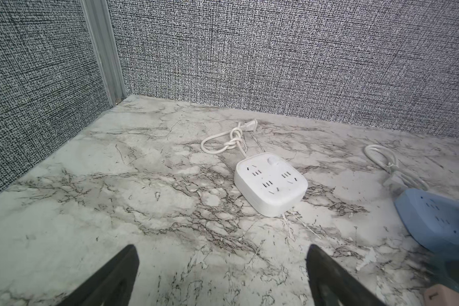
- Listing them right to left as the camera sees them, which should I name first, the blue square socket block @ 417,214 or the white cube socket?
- the blue square socket block
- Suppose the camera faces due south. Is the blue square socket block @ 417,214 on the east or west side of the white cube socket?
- west
